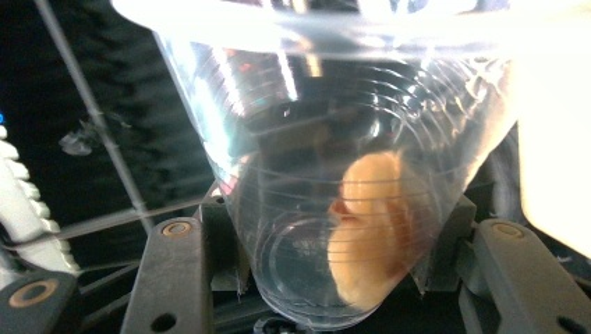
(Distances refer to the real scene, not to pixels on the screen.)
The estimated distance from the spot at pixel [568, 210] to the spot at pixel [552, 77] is 15 cm.
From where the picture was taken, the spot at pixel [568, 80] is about 30 cm away.
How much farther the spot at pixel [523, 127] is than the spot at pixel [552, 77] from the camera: 6 cm.
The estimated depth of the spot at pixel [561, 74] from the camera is 30 cm.
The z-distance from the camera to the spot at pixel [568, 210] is 34 cm.
